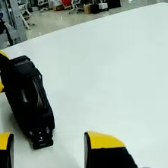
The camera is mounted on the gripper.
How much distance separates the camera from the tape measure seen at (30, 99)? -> 17.0cm
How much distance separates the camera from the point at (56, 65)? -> 34.6cm
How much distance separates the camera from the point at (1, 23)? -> 94.6cm
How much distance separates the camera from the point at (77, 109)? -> 22.5cm
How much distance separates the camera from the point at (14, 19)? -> 86.8cm
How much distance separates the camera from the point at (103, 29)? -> 53.0cm
